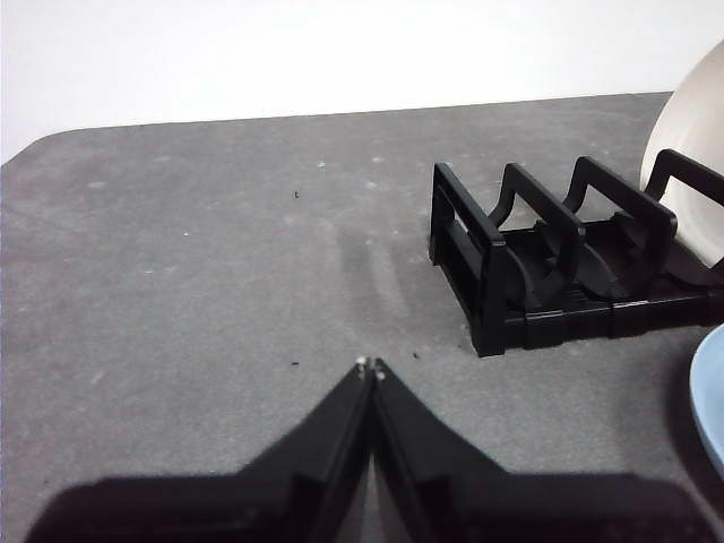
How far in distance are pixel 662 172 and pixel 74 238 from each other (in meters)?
0.47

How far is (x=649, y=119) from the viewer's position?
0.68 meters

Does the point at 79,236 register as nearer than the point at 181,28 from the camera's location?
Yes

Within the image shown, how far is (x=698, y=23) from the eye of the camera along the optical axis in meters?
0.75

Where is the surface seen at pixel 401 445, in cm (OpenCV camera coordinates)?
(0.5, 2.9, 8.7)

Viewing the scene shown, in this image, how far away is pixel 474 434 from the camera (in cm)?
26.0

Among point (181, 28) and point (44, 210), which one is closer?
point (44, 210)

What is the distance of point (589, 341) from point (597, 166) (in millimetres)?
121

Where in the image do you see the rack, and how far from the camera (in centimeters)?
(532, 266), 36.3 centimeters

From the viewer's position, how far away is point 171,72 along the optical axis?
0.70m

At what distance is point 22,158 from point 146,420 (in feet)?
1.65

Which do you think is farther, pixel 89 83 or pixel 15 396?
pixel 89 83

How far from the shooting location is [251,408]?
0.28 metres

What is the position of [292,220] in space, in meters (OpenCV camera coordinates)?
(-0.070, -0.047, 0.462)

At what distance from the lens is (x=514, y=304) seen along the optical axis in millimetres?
310

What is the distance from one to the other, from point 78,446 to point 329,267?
0.20 metres

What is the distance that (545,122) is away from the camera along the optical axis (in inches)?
26.76

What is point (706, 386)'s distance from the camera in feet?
0.85
